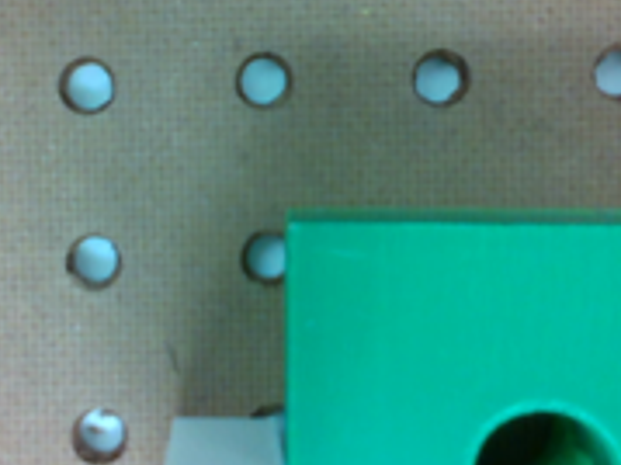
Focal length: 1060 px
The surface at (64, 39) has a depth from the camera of 148 mm.
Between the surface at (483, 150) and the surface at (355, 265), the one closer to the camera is the surface at (355, 265).
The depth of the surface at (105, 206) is 151 mm.
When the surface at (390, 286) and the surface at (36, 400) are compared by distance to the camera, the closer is the surface at (390, 286).
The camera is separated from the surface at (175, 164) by 151 mm.
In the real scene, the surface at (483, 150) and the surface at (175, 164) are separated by 44 mm, point to point.
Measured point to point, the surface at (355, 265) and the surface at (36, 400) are 59 mm apart.
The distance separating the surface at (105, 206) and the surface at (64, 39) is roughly 24 mm.
